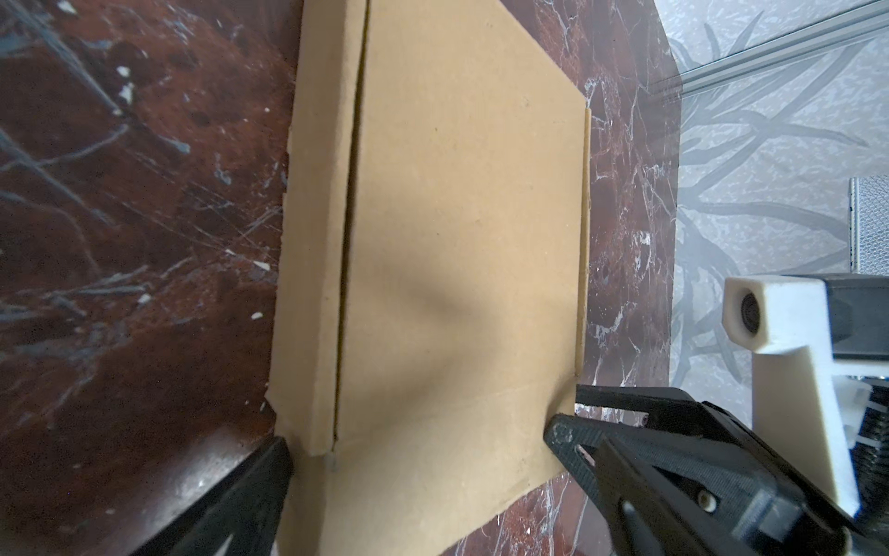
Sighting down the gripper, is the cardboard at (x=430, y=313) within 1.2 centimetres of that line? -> no
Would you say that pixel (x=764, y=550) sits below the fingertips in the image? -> Yes.
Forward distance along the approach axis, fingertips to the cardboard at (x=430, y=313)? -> 3.1 centimetres in the pointing direction.
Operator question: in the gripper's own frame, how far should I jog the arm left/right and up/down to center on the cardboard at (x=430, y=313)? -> The gripper should go 0.3 centimetres to the left and 2.8 centimetres up.
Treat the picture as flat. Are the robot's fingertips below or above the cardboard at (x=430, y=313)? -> The robot's fingertips appear below the cardboard at (x=430, y=313) in the picture.
